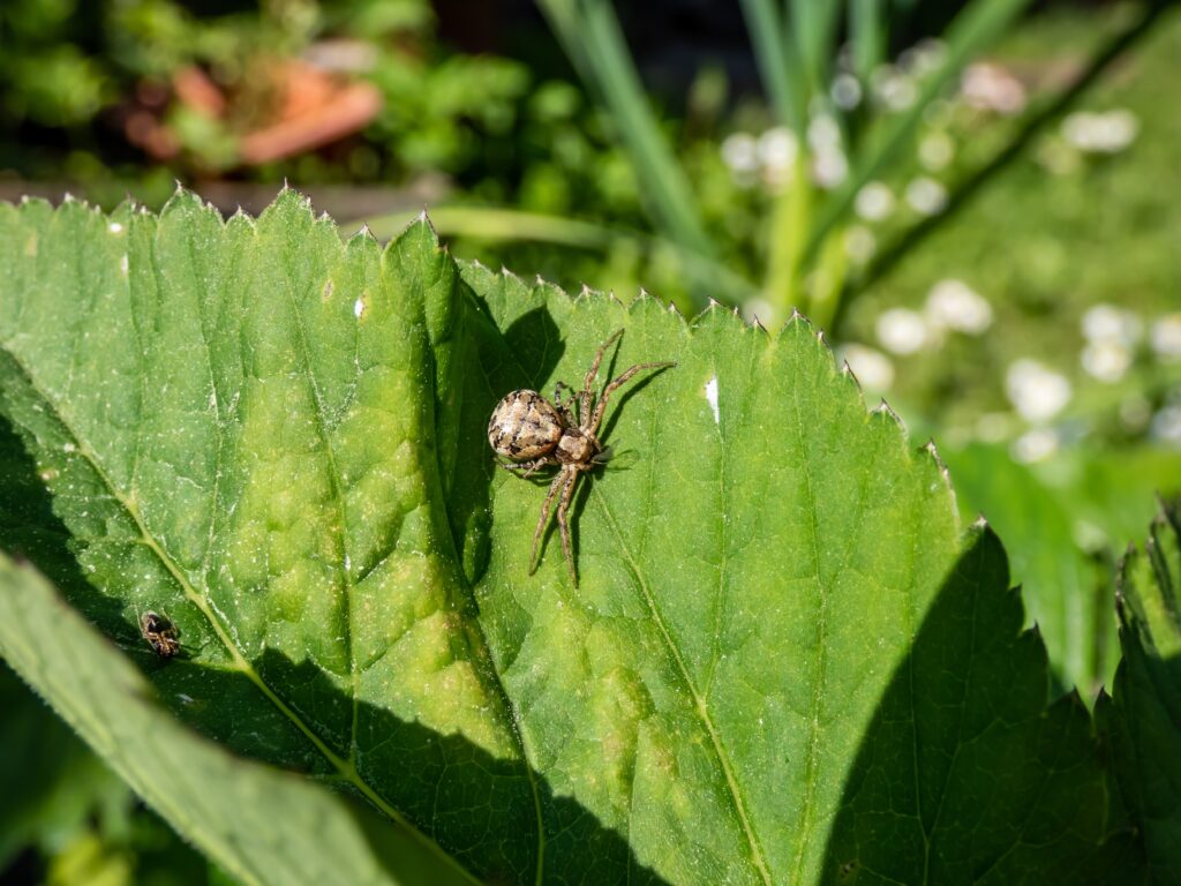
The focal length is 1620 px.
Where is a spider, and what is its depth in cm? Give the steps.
Pixel: (556, 438)
Opposite edges: (531, 573), (618, 330)
Apparent size = √((618 − 531)² + (573 − 330)²) = 258 px
Actual size ≈ 1.6 cm
Depth = focal length × actual size / apparent size = 1620 × 1.6 / 258 = 10.0 cm
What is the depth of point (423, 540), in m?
0.091
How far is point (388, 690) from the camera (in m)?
0.088
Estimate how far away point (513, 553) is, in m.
0.093
